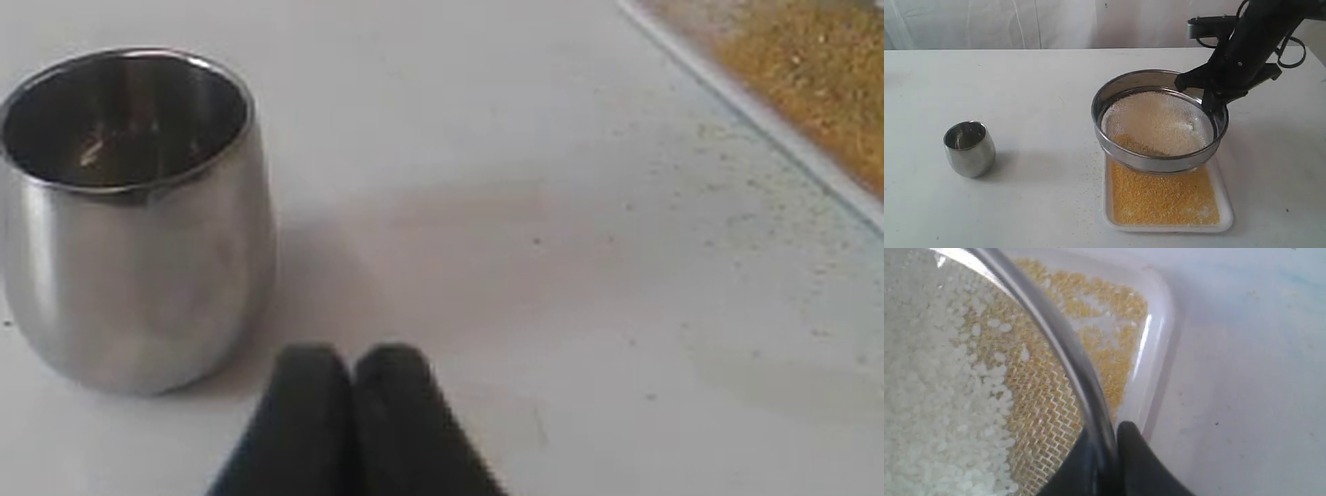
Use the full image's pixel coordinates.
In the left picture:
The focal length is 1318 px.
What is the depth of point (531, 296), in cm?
38.4
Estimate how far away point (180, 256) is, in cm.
32.3
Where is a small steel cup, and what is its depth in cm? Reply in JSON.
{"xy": [132, 218], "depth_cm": 31.3}
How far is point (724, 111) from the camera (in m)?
0.473
